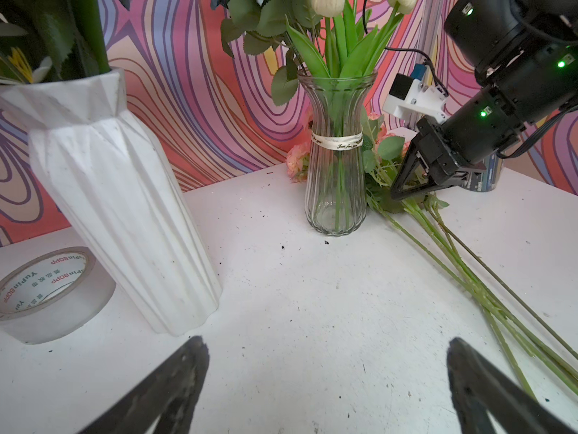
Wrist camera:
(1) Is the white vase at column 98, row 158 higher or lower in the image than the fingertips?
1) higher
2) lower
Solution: 1
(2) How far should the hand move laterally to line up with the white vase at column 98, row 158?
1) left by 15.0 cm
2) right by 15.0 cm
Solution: 1
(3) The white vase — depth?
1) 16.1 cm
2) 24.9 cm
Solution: 1
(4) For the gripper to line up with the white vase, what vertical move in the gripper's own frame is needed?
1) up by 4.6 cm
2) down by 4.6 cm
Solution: 1
